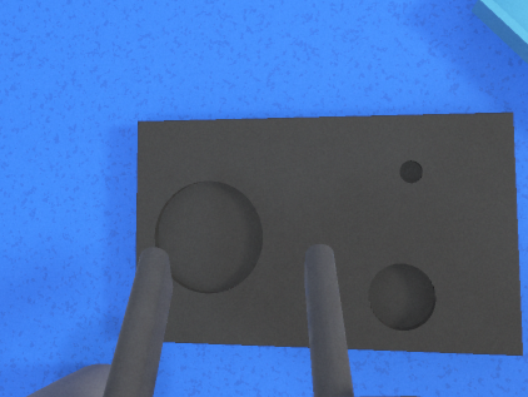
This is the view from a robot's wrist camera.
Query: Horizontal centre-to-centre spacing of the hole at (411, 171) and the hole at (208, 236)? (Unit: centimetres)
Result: 7.2
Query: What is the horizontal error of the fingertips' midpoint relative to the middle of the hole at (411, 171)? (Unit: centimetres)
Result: 5.6
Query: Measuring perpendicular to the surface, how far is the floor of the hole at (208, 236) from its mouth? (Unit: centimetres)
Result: 0.3
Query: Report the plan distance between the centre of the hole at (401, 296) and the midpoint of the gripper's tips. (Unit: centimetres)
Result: 4.7
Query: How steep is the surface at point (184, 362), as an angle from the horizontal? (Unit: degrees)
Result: 0
